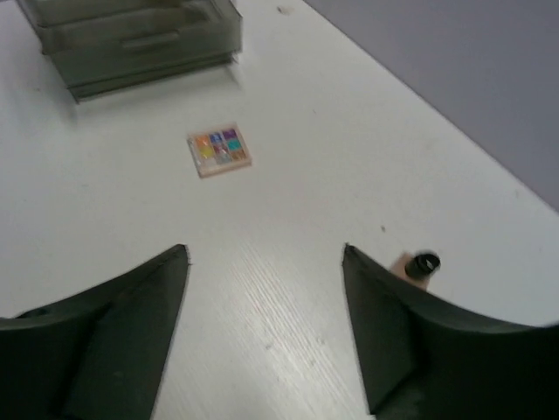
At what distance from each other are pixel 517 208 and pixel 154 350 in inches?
19.65

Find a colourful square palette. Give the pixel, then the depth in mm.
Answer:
[219,150], 462 mm

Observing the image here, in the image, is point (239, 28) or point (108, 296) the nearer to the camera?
point (108, 296)

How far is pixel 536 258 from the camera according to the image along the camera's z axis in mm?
419

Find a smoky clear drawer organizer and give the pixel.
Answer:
[140, 35]

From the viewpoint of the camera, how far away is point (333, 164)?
468mm

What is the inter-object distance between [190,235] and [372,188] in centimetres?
24.0

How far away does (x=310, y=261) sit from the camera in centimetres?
39.7

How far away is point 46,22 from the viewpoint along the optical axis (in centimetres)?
39.9

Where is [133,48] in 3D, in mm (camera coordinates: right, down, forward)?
(-199, -226, 459)

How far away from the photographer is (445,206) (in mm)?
447

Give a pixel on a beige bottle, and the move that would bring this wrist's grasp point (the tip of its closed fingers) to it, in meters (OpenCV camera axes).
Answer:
(417, 265), offset (0.131, 0.029, 0.161)

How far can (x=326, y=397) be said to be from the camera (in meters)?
0.33

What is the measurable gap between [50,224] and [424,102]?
55.4cm

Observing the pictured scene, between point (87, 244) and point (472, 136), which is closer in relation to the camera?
point (87, 244)

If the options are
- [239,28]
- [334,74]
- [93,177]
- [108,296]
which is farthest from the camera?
[334,74]

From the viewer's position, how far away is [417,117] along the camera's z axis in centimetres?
52.4

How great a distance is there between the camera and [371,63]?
58.0 centimetres

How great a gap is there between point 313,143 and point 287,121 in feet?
0.17

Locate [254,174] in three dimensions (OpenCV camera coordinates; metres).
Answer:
(-0.033, -0.053, 0.451)
